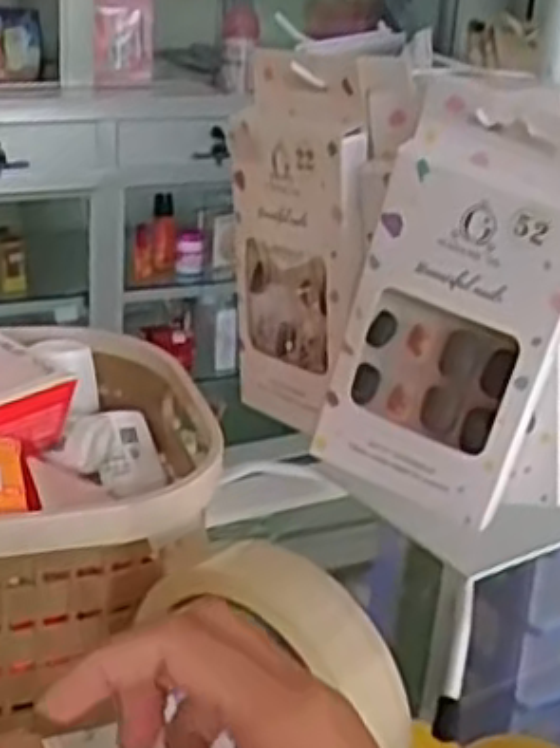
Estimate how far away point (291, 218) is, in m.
0.430
